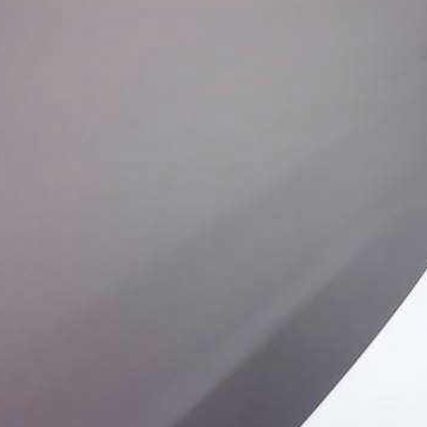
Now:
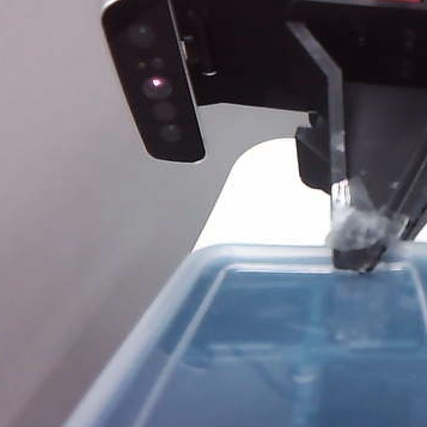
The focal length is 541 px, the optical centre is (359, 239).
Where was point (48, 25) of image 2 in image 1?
[327, 78]
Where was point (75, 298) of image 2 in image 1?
[284, 301]
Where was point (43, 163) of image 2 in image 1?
[294, 186]
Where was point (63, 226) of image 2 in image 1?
[293, 240]
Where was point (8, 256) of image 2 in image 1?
[251, 255]
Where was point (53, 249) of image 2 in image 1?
[281, 257]
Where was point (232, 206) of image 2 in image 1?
out of view
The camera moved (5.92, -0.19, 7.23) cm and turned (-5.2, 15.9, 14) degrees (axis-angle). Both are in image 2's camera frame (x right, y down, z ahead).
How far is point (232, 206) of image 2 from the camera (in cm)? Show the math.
Same point in image 1: out of view, so can't triangulate
Depth by eye ≈ 55.4 cm
